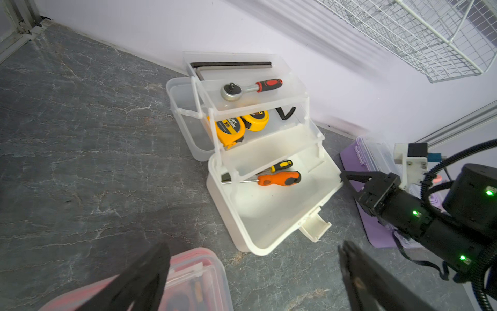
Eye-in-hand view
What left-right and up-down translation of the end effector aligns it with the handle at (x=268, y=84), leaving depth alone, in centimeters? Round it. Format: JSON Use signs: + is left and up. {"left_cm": -3, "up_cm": 5}
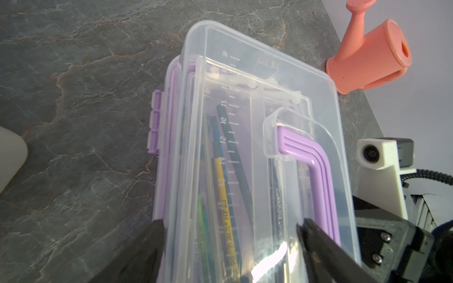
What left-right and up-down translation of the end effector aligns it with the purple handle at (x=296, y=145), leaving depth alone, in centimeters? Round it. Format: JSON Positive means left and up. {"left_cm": -5, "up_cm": 3}
